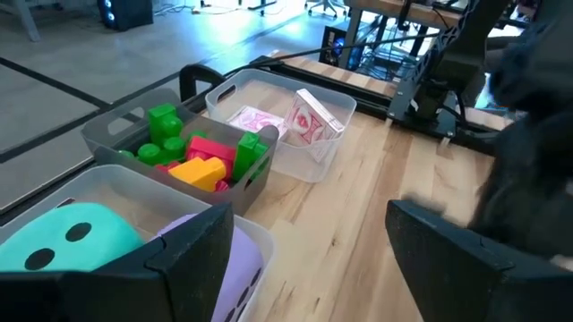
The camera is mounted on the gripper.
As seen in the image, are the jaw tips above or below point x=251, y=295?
Above
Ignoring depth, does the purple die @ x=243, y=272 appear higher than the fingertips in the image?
No
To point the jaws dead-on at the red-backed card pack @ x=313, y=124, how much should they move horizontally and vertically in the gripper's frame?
Right: 2.6 centimetres; down: 3.6 centimetres
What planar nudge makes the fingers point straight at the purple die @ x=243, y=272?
Left: 4.4 centimetres; down: 9.5 centimetres
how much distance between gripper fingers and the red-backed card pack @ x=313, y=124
32.6 centimetres
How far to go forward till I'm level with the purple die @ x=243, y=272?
7.9 centimetres
